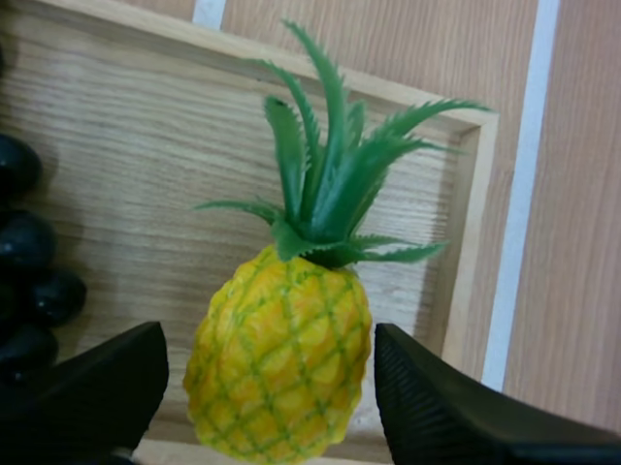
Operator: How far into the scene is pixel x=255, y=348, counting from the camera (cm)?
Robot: Roughly 10.2cm.
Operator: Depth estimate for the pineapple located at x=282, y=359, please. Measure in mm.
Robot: Roughly 102mm.
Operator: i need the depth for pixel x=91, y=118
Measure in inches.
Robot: Roughly 5.8in.
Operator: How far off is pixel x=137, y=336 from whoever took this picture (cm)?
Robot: Roughly 9.9cm.
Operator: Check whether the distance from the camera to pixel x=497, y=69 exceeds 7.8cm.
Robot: Yep.
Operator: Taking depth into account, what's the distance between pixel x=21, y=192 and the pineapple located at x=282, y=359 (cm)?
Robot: Roughly 10.9cm.
